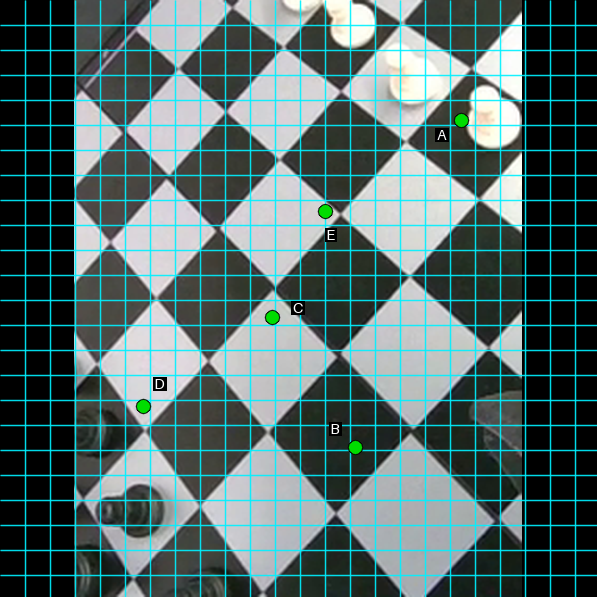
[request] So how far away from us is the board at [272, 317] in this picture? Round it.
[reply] 0.27 m.
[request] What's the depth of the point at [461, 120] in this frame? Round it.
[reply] 0.26 m.
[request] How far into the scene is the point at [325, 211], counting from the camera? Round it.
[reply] 0.27 m.
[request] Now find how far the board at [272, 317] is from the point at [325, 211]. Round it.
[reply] 0.04 m.
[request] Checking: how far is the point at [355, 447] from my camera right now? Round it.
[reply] 0.25 m.
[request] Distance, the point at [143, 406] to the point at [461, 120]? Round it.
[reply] 0.14 m.
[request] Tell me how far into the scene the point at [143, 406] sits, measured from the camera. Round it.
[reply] 0.28 m.
